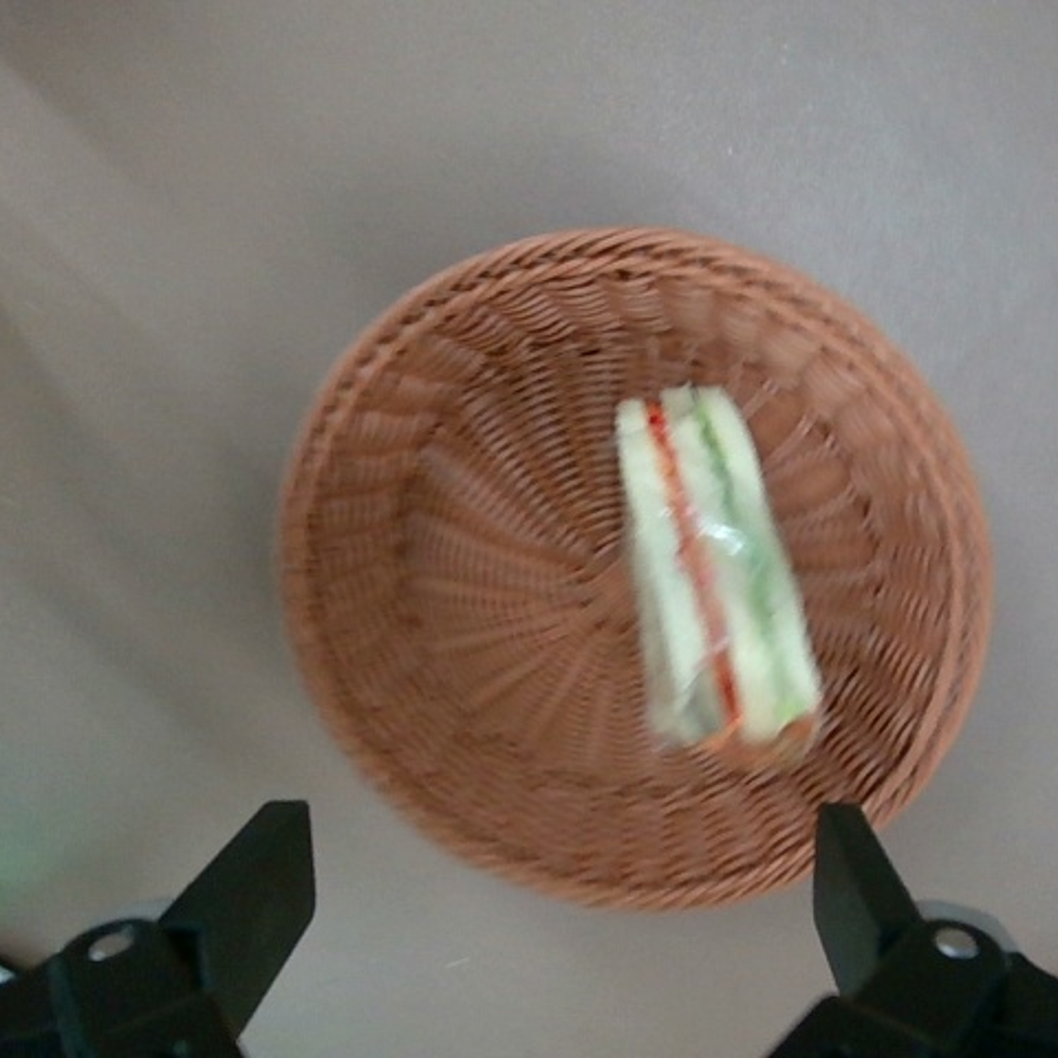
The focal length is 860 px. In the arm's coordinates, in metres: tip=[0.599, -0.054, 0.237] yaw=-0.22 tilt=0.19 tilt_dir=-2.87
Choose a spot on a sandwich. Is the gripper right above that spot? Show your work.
Sandwich: at (715, 563)
Where the gripper would land: (666, 587)
Error right in the image ≈ 0.016 m
Error up in the image ≈ 0.008 m
Image right, in the arm's axes = (cos(yaw), sin(yaw)) = (cos(-0.22), sin(-0.22)) = (0.976, -0.218)
Image up, in the arm's axes = (-sin(yaw), cos(yaw)) = (0.218, 0.976)
Move = error right × image right + error up × image up = 0.016 × (0.976, -0.218) + 0.008 × (0.218, 0.976) = (0.017, 0.004) m
New position = tip + move = (0.599, -0.054) + (0.017, 0.004) = (0.616, -0.050) m
Distance to move = √(0.017² + 0.004²) = 0.017 m
Lined up (within 0.02 m)? 0.017 < 0.02, so yes
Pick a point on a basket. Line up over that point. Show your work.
Basket: at (411, 554)
Where the gripper would land: (666, 587)
Error right in the image ≈ -0.130 m
Error up in the image ≈ -0.015 m, ignoring height (the point only appears above the landing spot because of the viewpoint)
Image right, in the arm's axes = (cos(yaw), sin(yaw)) = (cos(-0.22), sin(-0.22)) = (0.976, -0.218)
Image up, in the arm's axes = (-sin(yaw), cos(yaw)) = (0.218, 0.976)
Move = error right × image right + error up × image up = -0.130 × (0.976, -0.218) + (-0.015) × (0.218, 0.976) = (-0.130, 0.014) m
New position = tip + move = (0.599, -0.054) + (-0.130, 0.014) = (0.469, -0.040) m
Distance to move = √((-0.130)² + 0.014²) = 0.131 m
Already lined up (within 0.02 m)? 0.131 ≥ 0.02, so no
